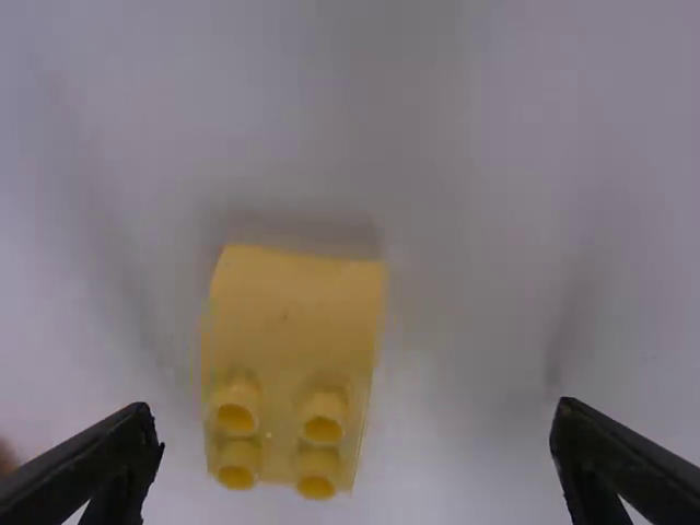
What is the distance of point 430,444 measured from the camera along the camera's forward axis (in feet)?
0.376

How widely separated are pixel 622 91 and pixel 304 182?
5.9 centimetres

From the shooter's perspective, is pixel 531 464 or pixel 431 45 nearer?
pixel 431 45

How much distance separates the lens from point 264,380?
3.11 inches

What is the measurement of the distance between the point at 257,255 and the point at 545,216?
57mm

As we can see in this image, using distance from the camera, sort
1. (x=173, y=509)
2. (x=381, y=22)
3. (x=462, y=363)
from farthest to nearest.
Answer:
1. (x=173, y=509)
2. (x=462, y=363)
3. (x=381, y=22)

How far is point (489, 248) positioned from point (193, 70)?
6.6 centimetres

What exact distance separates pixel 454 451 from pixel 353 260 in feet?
0.209

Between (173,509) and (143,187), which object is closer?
(143,187)

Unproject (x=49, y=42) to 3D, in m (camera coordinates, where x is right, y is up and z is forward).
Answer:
(-0.053, 0.040, 0.075)

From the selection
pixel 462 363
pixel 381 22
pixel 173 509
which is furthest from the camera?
pixel 173 509

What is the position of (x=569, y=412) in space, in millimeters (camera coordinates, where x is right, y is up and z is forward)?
(44, -30, 87)

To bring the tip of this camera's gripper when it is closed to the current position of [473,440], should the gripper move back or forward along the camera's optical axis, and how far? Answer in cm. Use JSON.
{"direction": "forward", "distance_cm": 1.8}

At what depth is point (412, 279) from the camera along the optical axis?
9.3 cm

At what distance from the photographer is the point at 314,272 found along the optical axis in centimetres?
8.2

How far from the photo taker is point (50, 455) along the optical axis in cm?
6.9

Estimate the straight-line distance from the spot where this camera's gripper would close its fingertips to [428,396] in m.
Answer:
0.022

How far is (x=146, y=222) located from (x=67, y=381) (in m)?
0.054

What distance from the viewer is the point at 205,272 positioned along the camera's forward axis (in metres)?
0.094

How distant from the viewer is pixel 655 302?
92 mm

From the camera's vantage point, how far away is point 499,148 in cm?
7.9

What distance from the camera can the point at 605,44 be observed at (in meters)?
0.071

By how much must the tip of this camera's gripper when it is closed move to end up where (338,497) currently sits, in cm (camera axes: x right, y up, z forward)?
(-0.4, -3.3, 3.1)

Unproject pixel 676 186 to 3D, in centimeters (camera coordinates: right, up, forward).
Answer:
(6.2, 1.5, 8.1)

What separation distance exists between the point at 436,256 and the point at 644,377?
6.1cm

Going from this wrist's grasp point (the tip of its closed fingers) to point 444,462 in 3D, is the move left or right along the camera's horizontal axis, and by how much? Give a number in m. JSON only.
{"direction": "right", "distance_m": 0.025}
